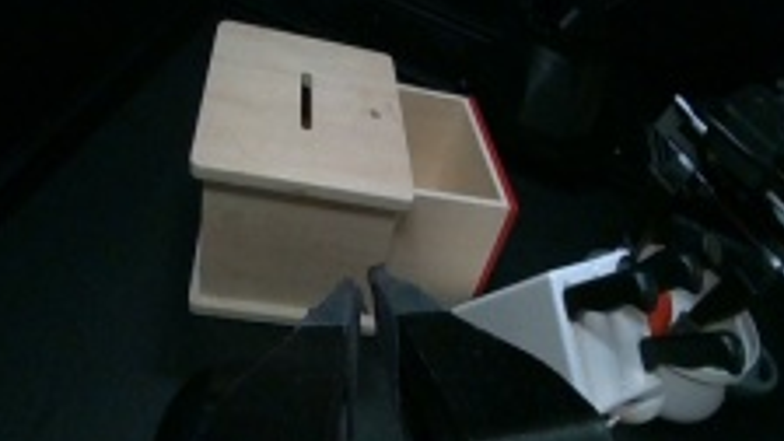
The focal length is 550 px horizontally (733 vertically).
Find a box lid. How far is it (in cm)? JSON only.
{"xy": [281, 113], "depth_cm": 36.3}
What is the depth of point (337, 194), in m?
0.336
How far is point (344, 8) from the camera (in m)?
0.723
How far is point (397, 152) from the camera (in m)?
0.363
